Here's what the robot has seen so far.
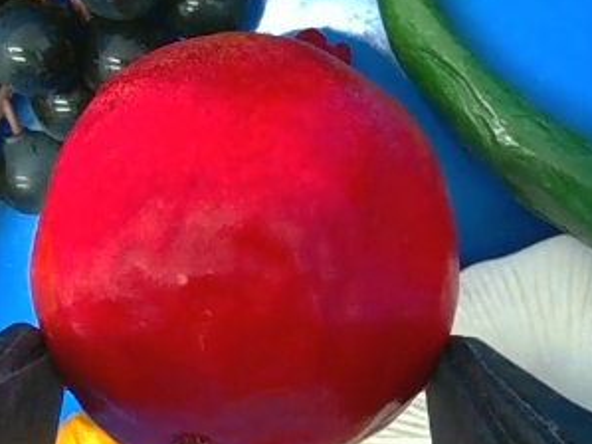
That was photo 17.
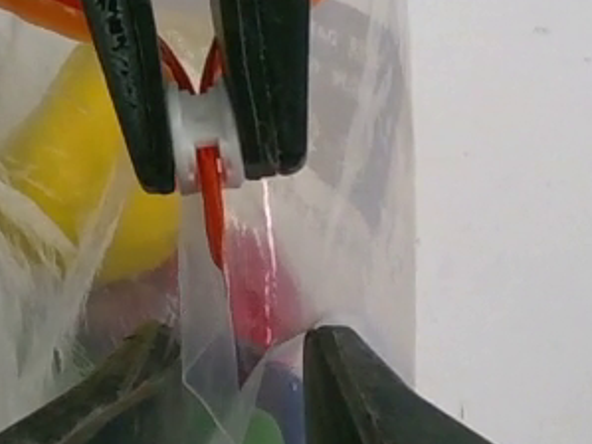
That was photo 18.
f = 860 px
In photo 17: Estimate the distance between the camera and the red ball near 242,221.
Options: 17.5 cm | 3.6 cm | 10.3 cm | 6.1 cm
10.3 cm
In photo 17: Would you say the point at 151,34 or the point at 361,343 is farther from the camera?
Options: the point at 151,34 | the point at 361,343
the point at 151,34
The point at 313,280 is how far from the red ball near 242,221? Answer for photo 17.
1.1 cm
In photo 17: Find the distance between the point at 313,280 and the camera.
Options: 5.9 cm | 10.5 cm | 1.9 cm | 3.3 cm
10.5 cm
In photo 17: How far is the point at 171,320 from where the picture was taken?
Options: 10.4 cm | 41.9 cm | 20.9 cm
10.4 cm
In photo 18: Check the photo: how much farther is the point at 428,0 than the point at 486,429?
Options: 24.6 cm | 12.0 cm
12.0 cm
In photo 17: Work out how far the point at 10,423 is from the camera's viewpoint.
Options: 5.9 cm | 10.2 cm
10.2 cm
